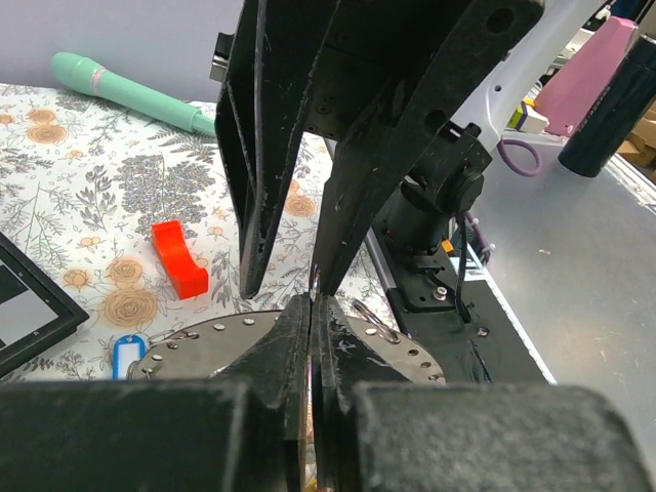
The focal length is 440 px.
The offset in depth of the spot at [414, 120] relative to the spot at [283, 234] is -33.0 cm.
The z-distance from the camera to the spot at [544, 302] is 48.0 cm.
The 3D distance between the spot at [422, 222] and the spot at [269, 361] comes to 38.1 cm.
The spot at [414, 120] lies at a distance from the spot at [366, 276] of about 32.0 cm.
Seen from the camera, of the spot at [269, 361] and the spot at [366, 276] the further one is the spot at [366, 276].
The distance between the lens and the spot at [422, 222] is 44.9 cm.
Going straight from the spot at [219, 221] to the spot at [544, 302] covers 36.1 cm.
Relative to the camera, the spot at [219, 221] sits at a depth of 46.2 cm.
